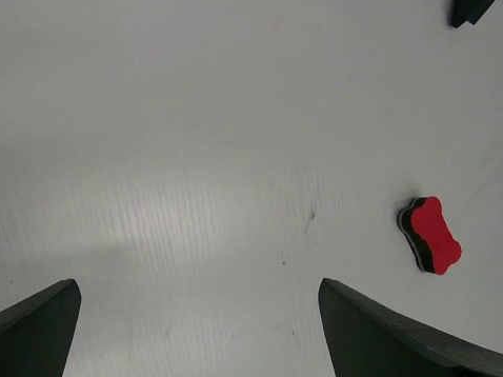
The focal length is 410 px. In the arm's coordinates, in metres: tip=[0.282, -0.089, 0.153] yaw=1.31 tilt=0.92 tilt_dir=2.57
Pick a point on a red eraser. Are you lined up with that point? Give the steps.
Red eraser: at (421, 220)
Going straight down, the gripper lands at: (121, 260)
Gap right in the picture ≈ 0.268 m
Gap up in the picture ≈ 0.030 m
Picture right, in the arm's axes = (cos(yaw), sin(yaw)) = (cos(1.31), sin(1.31)) = (0.258, 0.966)
Picture up, in the arm's axes = (-sin(yaw), cos(yaw)) = (-0.966, 0.258)
Move = gap right × picture right + gap up × picture up = 0.268 × (0.258, 0.966) + 0.030 × (-0.966, 0.258) = (0.040, 0.267) m
Goal = tip + move = (0.282, -0.089) + (0.040, 0.267) = (0.322, 0.178) m
Length of the move = √(0.040² + 0.267²) = 0.270 m
Lined up (within 0.02 m)? 0.270 ≥ 0.02, so no
